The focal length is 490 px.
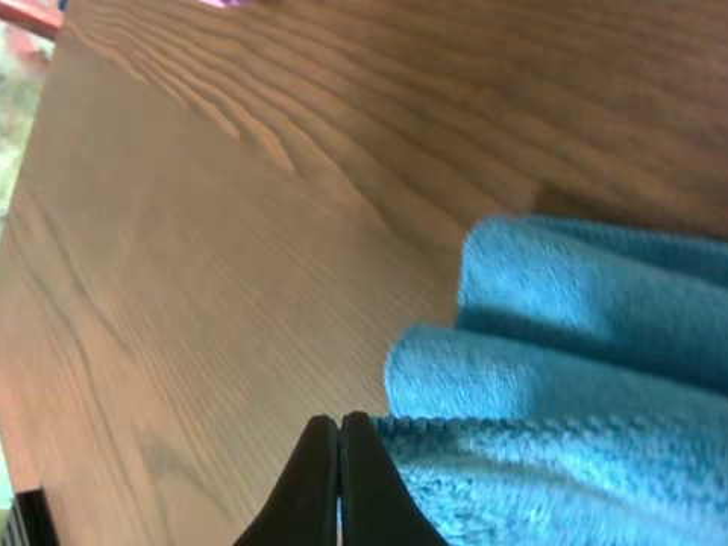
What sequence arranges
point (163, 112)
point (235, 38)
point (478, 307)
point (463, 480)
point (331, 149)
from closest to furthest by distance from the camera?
point (463, 480)
point (478, 307)
point (331, 149)
point (235, 38)
point (163, 112)

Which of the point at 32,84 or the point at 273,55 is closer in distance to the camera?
the point at 273,55

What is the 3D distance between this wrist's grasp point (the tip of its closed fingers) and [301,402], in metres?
0.15

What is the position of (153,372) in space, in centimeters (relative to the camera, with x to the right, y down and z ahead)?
(-14.8, 7.0, 33.7)

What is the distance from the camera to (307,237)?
0.25m

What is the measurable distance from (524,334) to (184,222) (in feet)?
0.83

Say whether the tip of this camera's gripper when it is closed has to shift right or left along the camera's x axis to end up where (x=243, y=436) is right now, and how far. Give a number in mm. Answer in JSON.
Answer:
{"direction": "left", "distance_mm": 60}

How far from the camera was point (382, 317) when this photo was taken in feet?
0.71

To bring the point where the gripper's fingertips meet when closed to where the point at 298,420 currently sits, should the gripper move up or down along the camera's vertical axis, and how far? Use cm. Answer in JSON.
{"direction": "down", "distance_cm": 3.9}

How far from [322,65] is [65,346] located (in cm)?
36.4

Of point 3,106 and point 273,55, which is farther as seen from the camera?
point 3,106

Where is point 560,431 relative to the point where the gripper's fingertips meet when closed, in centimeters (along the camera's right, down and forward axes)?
(5.5, 0.5, 3.0)

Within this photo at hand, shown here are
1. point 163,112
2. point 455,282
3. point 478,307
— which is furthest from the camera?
point 163,112

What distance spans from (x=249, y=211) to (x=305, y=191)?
0.05m

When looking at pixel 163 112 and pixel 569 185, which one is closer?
pixel 569 185

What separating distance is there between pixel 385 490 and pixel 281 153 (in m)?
0.23

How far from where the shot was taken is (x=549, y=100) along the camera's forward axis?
181mm

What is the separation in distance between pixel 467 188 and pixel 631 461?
11.4 centimetres

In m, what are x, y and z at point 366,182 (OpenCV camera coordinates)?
(0.001, -0.042, 0.232)

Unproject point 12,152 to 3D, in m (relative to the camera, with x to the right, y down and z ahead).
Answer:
(-0.604, -0.208, 0.802)

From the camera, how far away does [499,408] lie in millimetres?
136

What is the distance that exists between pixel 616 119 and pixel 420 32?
3.86 inches

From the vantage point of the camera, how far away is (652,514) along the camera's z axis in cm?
12.1

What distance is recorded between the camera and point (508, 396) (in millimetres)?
135

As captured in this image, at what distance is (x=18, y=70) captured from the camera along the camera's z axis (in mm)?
756

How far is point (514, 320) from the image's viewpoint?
155 mm

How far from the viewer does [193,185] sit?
1.081ft
